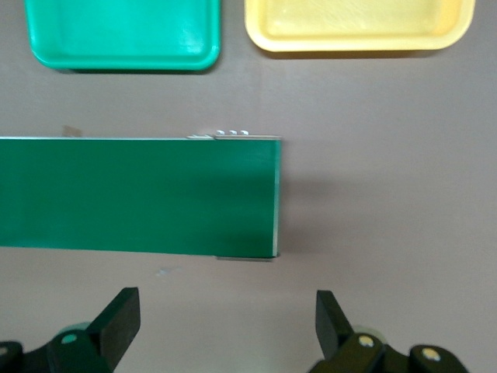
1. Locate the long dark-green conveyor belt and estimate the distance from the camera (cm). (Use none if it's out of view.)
(140, 195), 38.2 centimetres
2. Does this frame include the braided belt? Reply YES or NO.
NO
